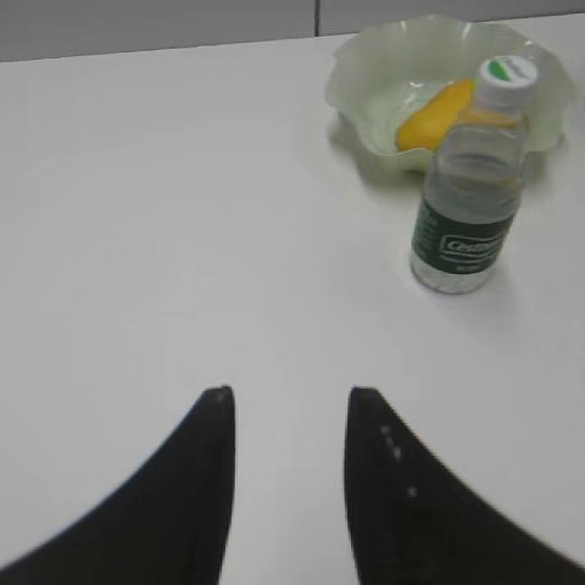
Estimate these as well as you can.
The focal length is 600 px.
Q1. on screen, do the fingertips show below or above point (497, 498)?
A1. Above.

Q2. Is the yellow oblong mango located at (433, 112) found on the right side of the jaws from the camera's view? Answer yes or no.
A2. Yes.

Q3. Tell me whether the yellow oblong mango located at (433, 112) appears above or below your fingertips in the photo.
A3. Above.

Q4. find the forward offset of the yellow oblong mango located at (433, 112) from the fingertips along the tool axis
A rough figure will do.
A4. Around 16 in.

